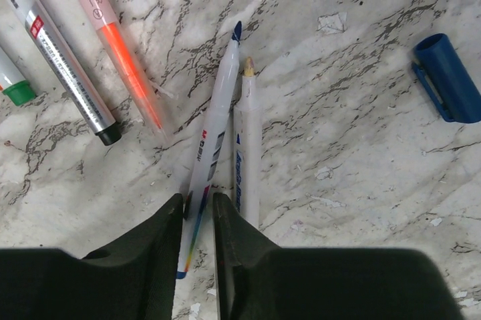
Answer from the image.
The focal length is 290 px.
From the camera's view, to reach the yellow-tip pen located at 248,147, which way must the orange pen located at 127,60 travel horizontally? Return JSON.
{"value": "right"}
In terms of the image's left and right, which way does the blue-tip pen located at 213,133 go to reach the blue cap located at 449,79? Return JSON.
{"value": "right"}
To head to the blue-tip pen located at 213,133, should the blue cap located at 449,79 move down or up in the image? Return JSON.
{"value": "down"}
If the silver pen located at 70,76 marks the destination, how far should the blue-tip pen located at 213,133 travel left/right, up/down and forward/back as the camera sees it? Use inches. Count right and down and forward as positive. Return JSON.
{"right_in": -2.3, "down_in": -0.9, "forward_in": -0.6}
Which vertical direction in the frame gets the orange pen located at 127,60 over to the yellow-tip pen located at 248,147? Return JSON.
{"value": "down"}
